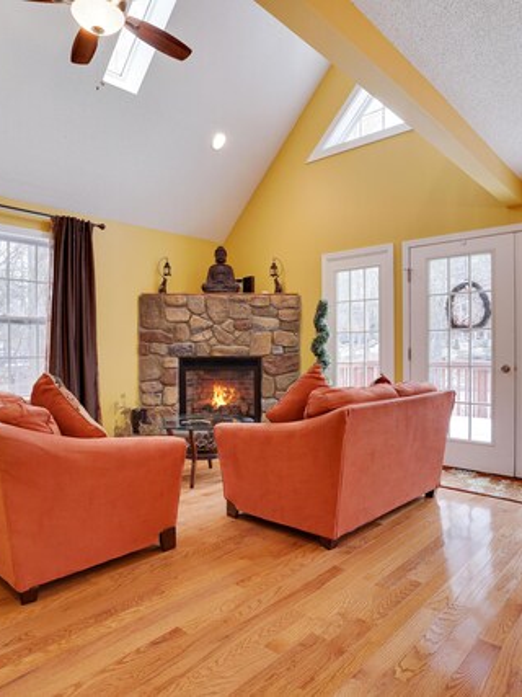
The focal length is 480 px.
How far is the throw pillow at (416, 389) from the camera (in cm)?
329.7
